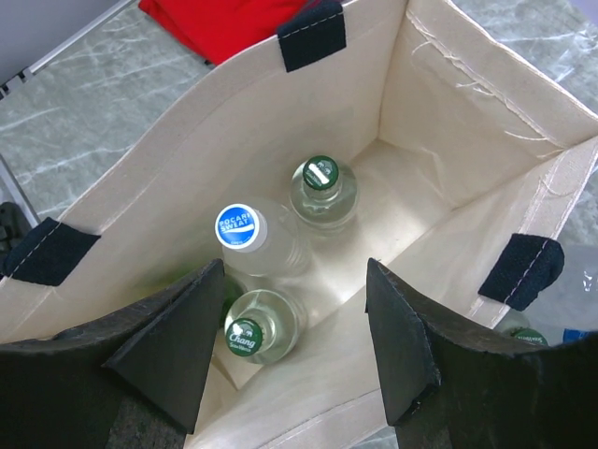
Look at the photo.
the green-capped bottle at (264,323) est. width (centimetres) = 6.4
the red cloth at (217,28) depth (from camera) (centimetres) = 44.5
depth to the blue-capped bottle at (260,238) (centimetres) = 23.8
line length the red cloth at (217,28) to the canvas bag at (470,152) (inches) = 13.3
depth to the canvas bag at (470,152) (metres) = 0.285
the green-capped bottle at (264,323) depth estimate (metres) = 0.275
